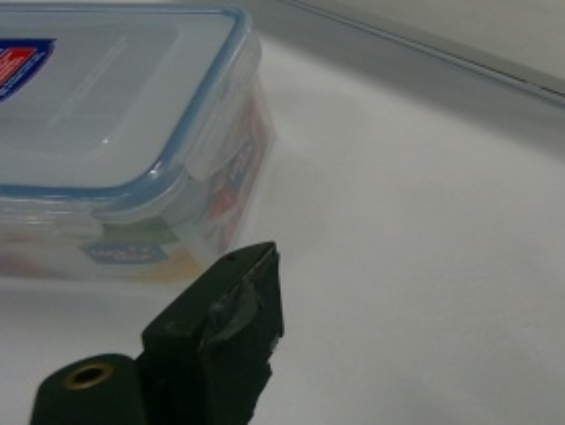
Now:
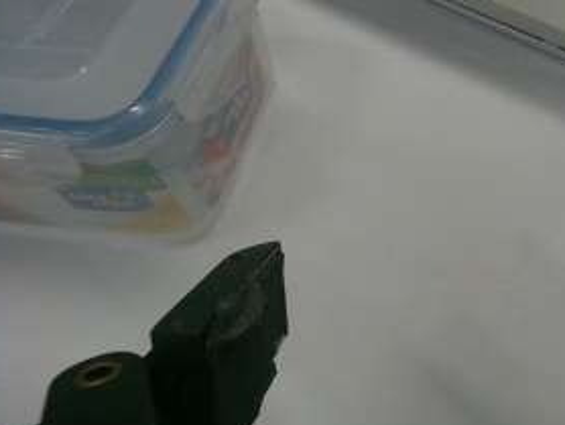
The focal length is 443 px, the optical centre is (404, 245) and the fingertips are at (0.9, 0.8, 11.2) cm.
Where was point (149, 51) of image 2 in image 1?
[163, 121]
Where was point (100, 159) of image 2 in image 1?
[120, 220]
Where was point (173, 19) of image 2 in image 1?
[184, 90]
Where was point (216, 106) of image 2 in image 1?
[221, 164]
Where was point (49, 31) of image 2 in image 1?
[76, 108]
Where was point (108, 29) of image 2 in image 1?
[128, 103]
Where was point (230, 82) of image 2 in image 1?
[234, 141]
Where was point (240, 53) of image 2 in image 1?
[243, 114]
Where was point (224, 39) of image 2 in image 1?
[227, 104]
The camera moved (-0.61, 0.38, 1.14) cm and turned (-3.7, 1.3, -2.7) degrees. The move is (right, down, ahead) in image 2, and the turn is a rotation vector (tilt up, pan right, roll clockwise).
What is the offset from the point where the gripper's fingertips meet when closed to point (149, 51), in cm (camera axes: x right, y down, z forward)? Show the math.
Same point in image 1: (163, 121)
Lens distortion: small
Corrected for the turn = (163, 121) rotated by (3.7, -1.3, 2.7) degrees = (151, 76)
Disparity in y = 76 - 51 = 25 px
Pixels from centre = 76 - 245 = -169 px
Depth = (focal length * move down - pixels from centre * move ahead) / disparity = (443 * 0.38 - (-169) * 1.14) / 25 = (168.34 - (-192.66)) / 25 = 361 / 25 = 14.4 cm
Right of the camera = (x - centre x) * depth / focal length = (149 - 404) * 14.4 / 443 = -8.3 cm
Down from the camera = (y - centre y) * depth / focal length = (51 - 245) * 14.4 / 443 = -6.3 cm
Offset = (right, down, depth) - fingertips = (-8.3, -6.3, 14.4) - (0.9, 0.8, 11.2) = (-9.2, -7.1, 3.2) cm
Between the fingers? no
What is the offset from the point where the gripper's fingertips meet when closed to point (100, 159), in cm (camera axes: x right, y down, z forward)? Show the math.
Same point in image 1: (120, 220)
Lens distortion: small
Corrected for the turn = (120, 220) rotated by (3.7, -1.3, 2.7) degrees = (106, 177)
Disparity in y = 177 - 159 = 18 px
Pixels from centre = 177 - 245 = -68 px
Depth = (focal length * move down - pixels from centre * move ahead) / disparity = (443 * 0.38 - (-68) * 1.14) / 18 = (168.34 - (-77.52)) / 18 = 245.86 / 18 = 13.7 cm
Right of the camera = (x - centre x) * depth / focal length = (100 - 404) * 13.7 / 443 = -9.4 cm
Down from the camera = (y - centre y) * depth / focal length = (159 - 245) * 13.7 / 443 = -2.7 cm
Offset = (right, down, depth) - fingertips = (-9.4, -2.7, 13.7) - (0.9, 0.8, 11.2) = (-10.3, -3.5, 2.5) cm
Between the fingers? no
